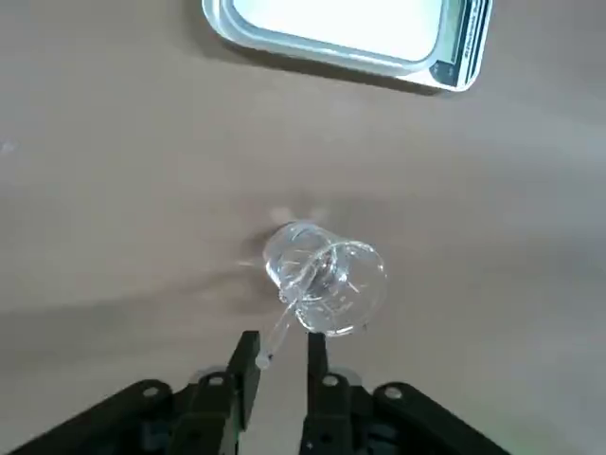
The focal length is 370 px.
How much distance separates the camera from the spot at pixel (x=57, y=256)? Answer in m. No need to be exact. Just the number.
0.21

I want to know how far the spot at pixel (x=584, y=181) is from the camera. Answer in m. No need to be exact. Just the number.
0.38

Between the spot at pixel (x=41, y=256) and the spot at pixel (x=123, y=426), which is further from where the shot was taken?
spot at pixel (x=41, y=256)

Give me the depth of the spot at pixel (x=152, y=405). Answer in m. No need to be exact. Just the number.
0.10

